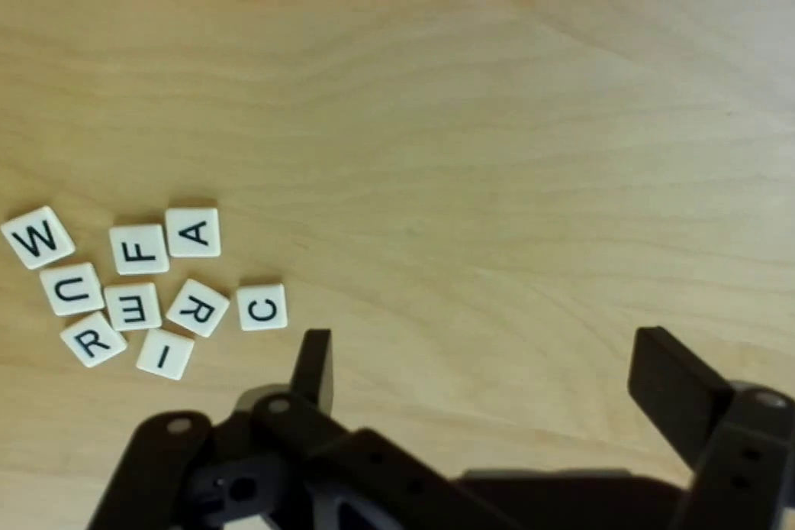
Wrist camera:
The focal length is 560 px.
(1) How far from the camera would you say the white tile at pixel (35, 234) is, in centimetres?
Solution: I'd estimate 20.4 centimetres.
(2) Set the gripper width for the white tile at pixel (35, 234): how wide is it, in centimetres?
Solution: About 2.0 centimetres across.
